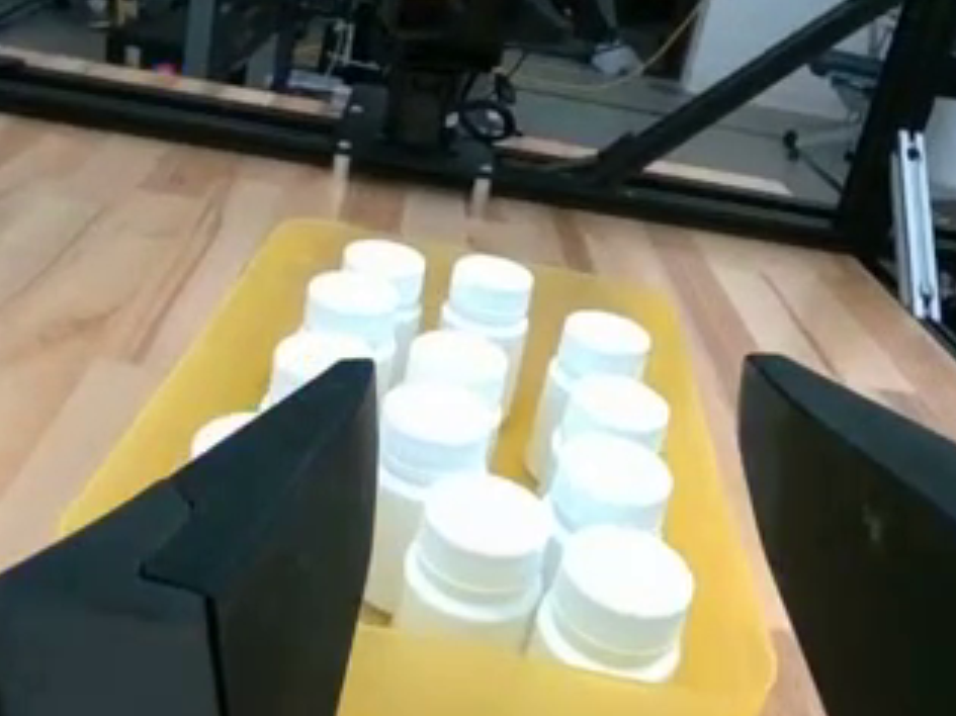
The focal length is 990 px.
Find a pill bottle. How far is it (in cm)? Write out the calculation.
Pixel: (490, 292)
Edges: (442, 323), (523, 338)
Apparent size = √((523 − 442)² + (338 − 323)²) = 82 px
Real size ≈ 3.6 cm
Distance = focal length × real size ÷ apparent size = 990 × 3.6 ÷ 82 = 43.5 cm
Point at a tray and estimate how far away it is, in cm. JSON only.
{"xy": [450, 702], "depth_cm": 23.0}
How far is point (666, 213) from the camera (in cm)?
78.0
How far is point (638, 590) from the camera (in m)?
0.255
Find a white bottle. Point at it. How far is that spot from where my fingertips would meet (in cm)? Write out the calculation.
Where the fingertips would meet: at (572, 403), depth ≈ 11.0 cm
White bottle: at (611, 614), depth ≈ 24.8 cm
Ahead = object depth − fingertip depth = 24.8 − 11.0 = 13.8 cm
Right of the fingertips ≈ 2.3 cm
Down from the fingertips ≈ 7.8 cm
Total distance = √(ahead² + right² + down²) = √(13.8² + 2.3² + 7.8²) = 16.0 cm
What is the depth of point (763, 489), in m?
0.097
